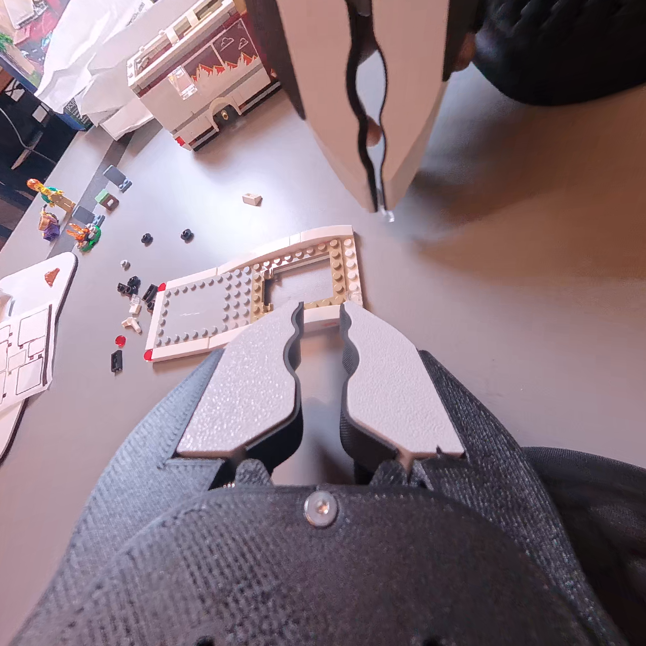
Checking: how far is pixel column 350, row 342 from my camera right now?
A. 18.8 centimetres
B. 9.9 centimetres
C. 35.4 centimetres
B
Please compute the straight-line distance between the brick-built van at column 203, row 80 and pixel column 246, row 202.
A. 26.9 centimetres
B. 13.1 centimetres
C. 6.3 centimetres
D. 55.4 centimetres
B
Please verify whether the lens is less than 30 centimetres from the grey table at column 454, row 314.
A. No
B. Yes
B
What is the distance between the camera and the brick-built van at column 203, row 80?
A. 6.0 centimetres
B. 50.7 centimetres
C. 24.9 centimetres
D. 12.2 centimetres
C
Give me the depth of pixel column 476, row 292.
A. 29.4 centimetres
B. 13.6 centimetres
B
Which has the lower depth value, pixel column 4, row 409 or pixel column 486, row 84?
A. pixel column 4, row 409
B. pixel column 486, row 84
B
Straight-line distance, the grey table at column 454, row 314 to pixel column 350, row 342?
A. 4.5 centimetres
B. 2.9 centimetres
C. 6.8 centimetres
D. 10.3 centimetres
C
